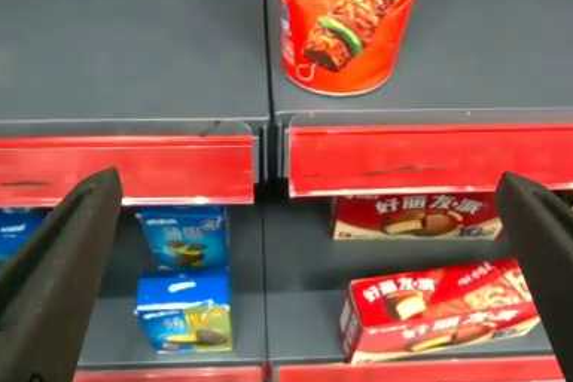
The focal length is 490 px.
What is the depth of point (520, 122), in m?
0.265
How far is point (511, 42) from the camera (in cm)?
29.8
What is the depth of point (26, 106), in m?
0.266
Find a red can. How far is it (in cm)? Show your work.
Pixel: (347, 8)
Opposite edges: (283, 14), (408, 14)
Apparent size = 408 − 283 = 125 px
True size ≈ 6.2 cm
Depth = focal length × true size ÷ apparent size = 490 × 6.2 ÷ 125 = 24.3 cm
